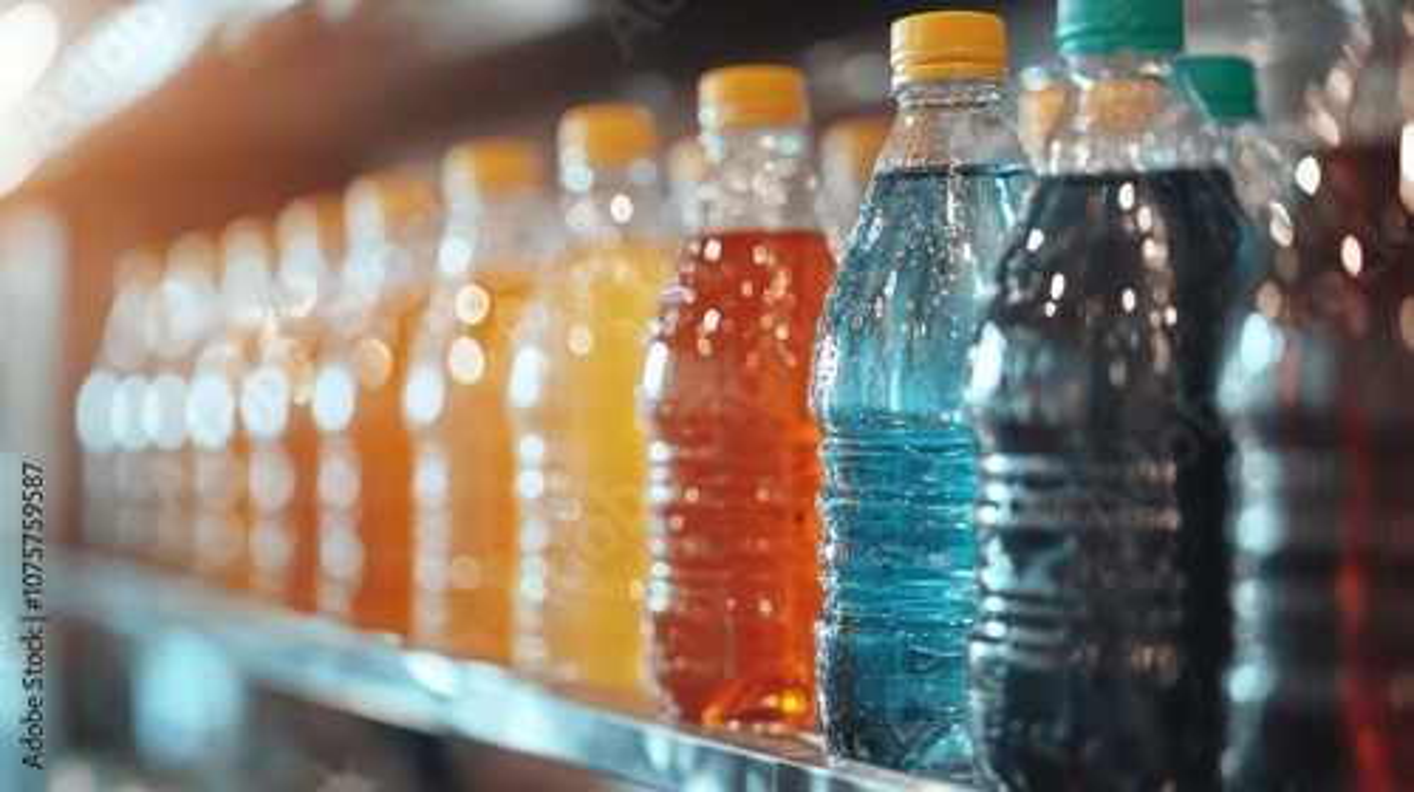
viewer distance to the orange soda bottle at (736, 417) - 38.0 inches
the orange soda bottle at (736, 417) longest visible dimension - 8.0 inches
the orange soda bottle at (736, 417) span across - 2.1 inches
